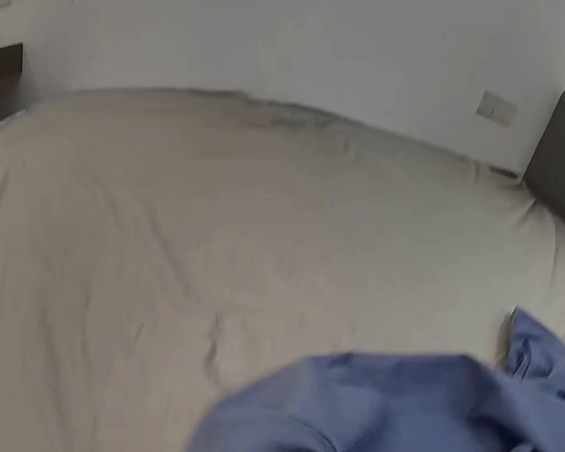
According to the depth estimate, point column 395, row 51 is 1165 mm from the camera.
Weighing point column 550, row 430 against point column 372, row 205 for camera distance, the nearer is point column 550, row 430.
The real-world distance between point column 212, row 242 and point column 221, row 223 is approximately 48 mm.
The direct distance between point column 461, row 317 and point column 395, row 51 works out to 1136 mm.
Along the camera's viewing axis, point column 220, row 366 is 260 mm out.
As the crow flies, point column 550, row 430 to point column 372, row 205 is 467 mm.
